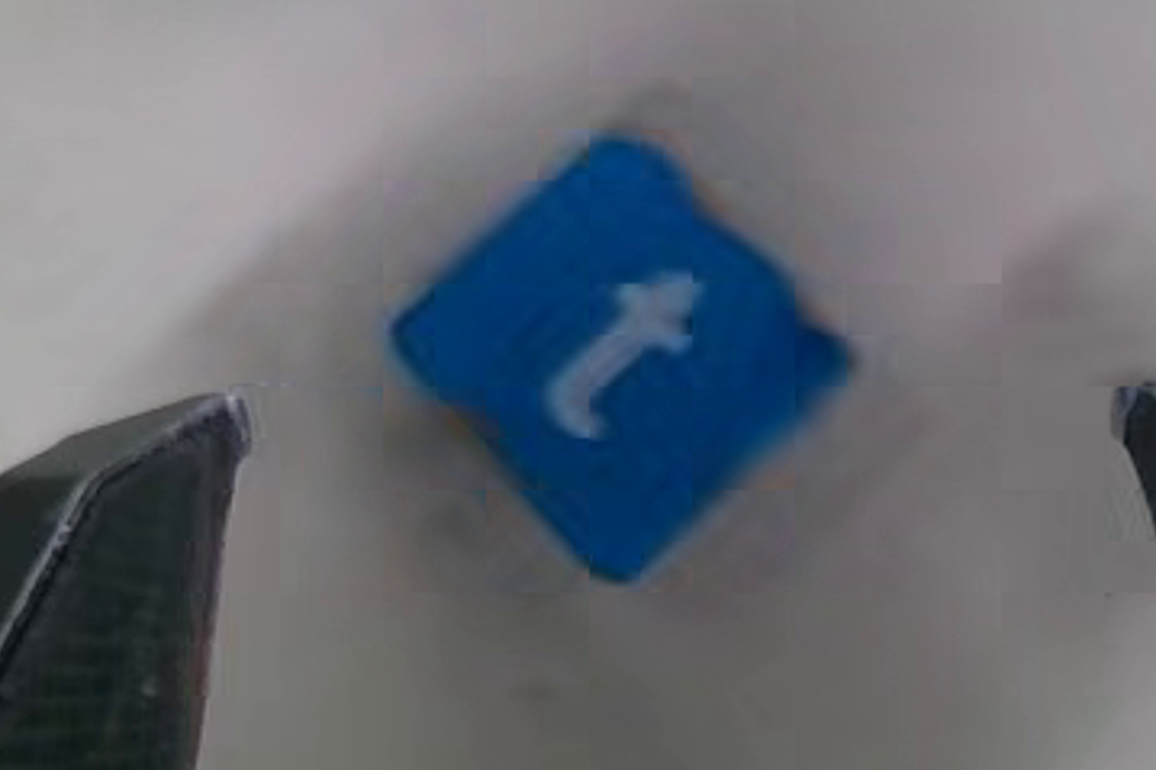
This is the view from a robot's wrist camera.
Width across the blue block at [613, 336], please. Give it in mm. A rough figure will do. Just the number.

29

